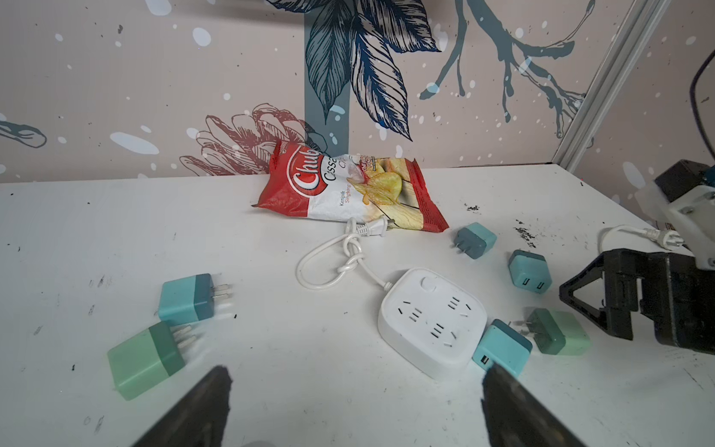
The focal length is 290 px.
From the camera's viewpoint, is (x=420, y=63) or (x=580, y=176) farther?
(x=580, y=176)

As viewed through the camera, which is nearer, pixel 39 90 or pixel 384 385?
pixel 384 385

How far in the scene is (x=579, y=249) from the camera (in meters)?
0.469

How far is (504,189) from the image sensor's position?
593 millimetres

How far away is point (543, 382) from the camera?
11.72 inches

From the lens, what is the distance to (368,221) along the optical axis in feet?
1.405

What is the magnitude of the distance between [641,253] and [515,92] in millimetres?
481

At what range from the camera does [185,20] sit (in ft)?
1.320

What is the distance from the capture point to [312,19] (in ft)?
1.468

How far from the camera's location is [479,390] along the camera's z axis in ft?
0.931

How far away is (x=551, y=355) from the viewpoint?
0.321 metres

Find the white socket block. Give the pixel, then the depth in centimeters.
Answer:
[432, 318], 30.1 centimeters

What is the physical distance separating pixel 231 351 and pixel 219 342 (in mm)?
17

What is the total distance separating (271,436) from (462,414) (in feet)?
0.543

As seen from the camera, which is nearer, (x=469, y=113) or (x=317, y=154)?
(x=317, y=154)

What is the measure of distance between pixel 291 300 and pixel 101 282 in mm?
212

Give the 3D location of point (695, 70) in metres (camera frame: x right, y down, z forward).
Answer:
(0.596, -0.252, 0.506)

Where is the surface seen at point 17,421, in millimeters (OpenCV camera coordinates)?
(-261, 142, 224)
